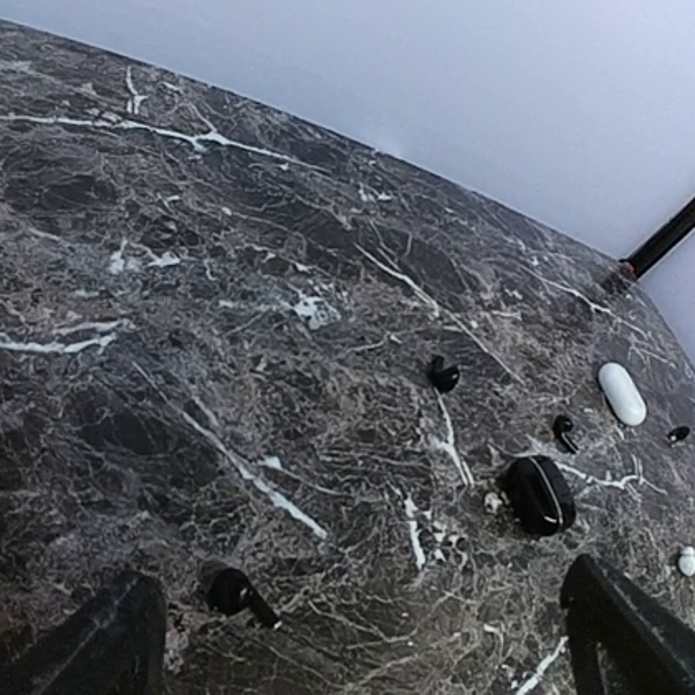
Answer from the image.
- In this picture, the black case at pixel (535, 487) is left of the gripper or right?
- right
- How far in front of the end effector tip, along its axis, is the black case? A rough figure will do.
- 0.18 m
